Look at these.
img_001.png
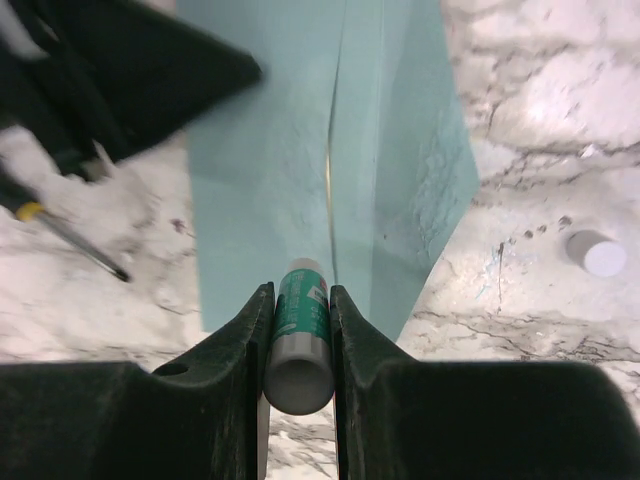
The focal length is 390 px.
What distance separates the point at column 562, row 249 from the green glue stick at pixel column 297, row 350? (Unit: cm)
18.1
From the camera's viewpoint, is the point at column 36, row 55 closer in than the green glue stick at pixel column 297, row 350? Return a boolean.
false
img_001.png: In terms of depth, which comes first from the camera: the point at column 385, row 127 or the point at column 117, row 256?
point at column 385, row 127
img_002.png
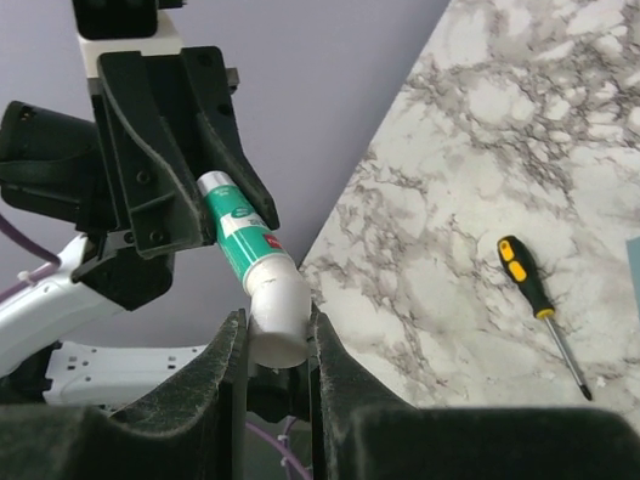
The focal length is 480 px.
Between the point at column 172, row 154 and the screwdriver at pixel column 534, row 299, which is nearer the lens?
point at column 172, row 154
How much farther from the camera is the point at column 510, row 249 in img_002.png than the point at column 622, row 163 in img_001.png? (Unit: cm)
23.5
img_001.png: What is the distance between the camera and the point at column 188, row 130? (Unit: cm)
22.7
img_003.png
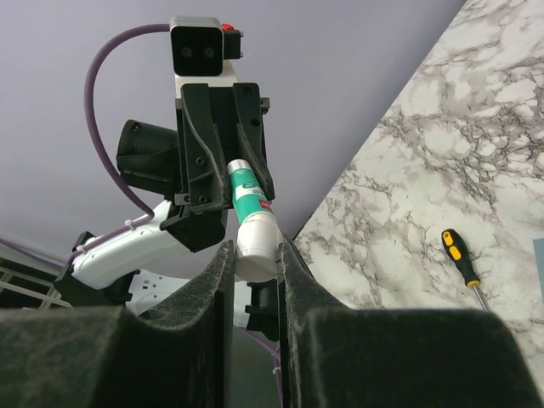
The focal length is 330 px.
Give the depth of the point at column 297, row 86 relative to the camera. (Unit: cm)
72.6
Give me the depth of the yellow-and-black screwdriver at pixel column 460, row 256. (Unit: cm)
42.7
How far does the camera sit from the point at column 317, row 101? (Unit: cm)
75.0
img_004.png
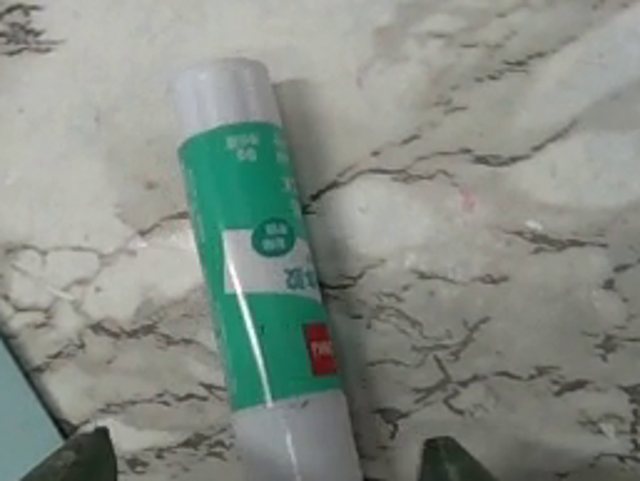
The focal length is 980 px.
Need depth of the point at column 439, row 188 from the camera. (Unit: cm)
17.1
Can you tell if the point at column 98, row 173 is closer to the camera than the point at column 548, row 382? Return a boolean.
false
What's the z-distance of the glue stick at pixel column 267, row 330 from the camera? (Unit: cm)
16.3
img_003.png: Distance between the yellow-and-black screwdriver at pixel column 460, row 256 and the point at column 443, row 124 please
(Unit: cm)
26.8
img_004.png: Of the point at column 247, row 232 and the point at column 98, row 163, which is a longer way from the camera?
point at column 98, row 163
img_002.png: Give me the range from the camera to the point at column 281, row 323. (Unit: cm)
13.7
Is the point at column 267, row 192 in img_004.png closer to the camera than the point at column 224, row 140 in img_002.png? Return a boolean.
true
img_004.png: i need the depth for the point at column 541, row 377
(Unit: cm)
16.1
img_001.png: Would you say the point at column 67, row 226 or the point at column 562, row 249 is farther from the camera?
point at column 67, row 226
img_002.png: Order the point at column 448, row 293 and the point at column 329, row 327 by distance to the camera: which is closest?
point at column 329, row 327
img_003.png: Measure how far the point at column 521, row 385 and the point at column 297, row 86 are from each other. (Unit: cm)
75.0
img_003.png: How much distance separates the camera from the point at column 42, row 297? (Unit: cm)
229.2
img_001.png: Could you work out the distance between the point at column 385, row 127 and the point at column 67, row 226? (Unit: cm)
21.7
